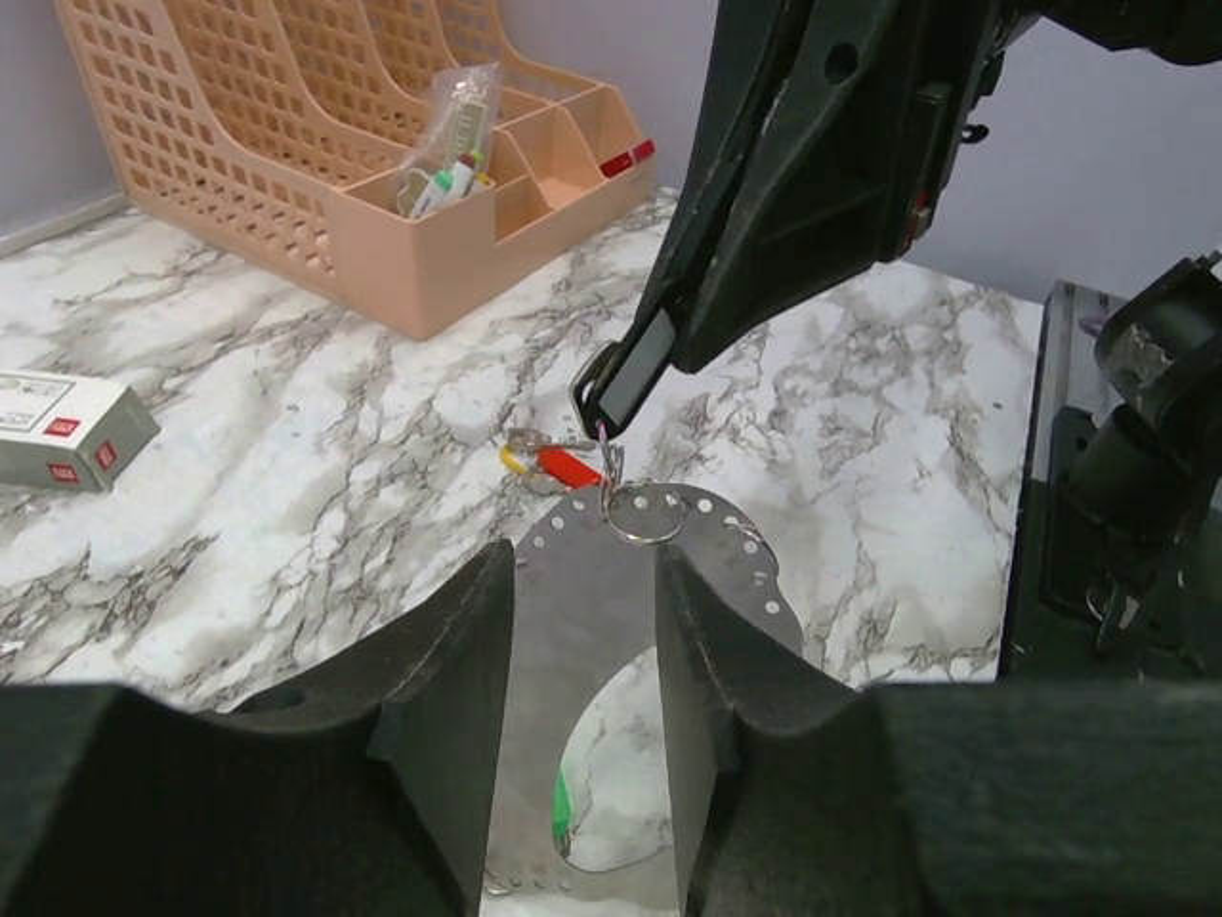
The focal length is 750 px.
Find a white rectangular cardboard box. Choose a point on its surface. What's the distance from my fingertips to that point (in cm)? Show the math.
Where the fingertips would meet: pixel (583, 563), depth ≈ 14.9 cm
White rectangular cardboard box: pixel (73, 430), depth ≈ 37.1 cm
Forward = object depth - fingertip depth = 37.1 - 14.9 = 22.2 cm
Right of the fingertips ≈ -26.6 cm
Down from the fingertips ≈ -3.7 cm
Total distance = √(forward² + right² + down²) = √(22.2² + (-26.6)² + (-3.7)²) = 34.8 cm
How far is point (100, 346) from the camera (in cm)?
47.1
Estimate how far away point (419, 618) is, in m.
0.104
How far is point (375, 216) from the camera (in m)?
0.460
